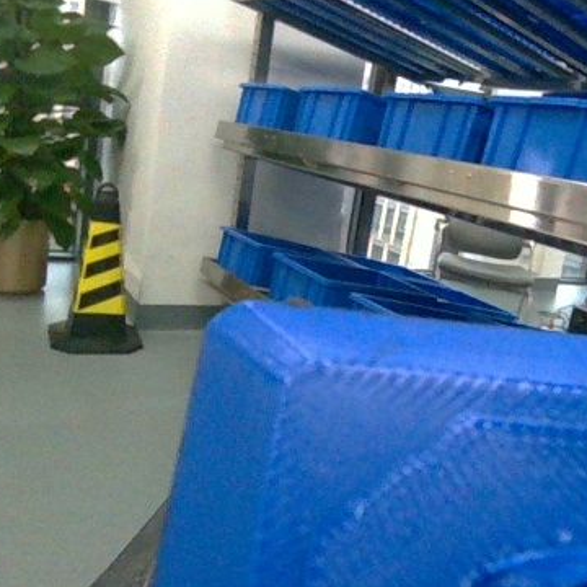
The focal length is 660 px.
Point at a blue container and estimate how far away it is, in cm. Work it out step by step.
Pixel: (343, 114)
Edges: (336, 139), (343, 89)
Size in the image = √((343 − 336)² + (139 − 89)²) = 50 px
Real size ≈ 14.7 cm
Distance from the camera = focal length × real size / size in the image = 660 × 14.7 / 50 = 194.0 cm
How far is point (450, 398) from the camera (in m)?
0.069
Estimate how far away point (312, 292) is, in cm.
205.9
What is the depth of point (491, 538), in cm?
6.6
